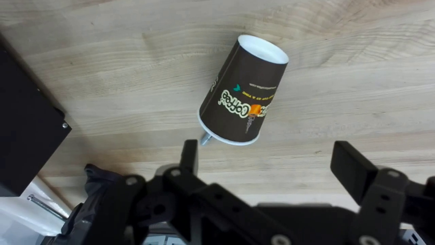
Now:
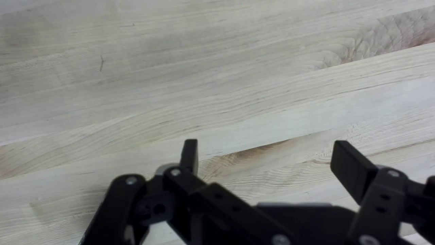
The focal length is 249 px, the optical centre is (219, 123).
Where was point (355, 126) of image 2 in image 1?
out of view
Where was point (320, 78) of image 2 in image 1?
out of view
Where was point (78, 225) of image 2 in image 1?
[185, 67]
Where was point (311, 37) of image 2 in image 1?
out of view
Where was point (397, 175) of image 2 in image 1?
on the gripper
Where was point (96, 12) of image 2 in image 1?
out of view
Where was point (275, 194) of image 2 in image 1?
[424, 57]
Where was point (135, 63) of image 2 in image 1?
out of view
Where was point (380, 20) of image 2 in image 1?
out of view
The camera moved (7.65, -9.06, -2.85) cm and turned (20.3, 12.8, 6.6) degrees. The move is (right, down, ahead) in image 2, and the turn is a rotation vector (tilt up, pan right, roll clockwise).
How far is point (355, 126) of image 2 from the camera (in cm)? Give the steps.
Match in image 1: out of view, so can't triangulate
Estimated depth: about 33.6 cm
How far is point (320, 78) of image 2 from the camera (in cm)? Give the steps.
Match in image 1: out of view, so can't triangulate
Estimated depth: about 30.2 cm
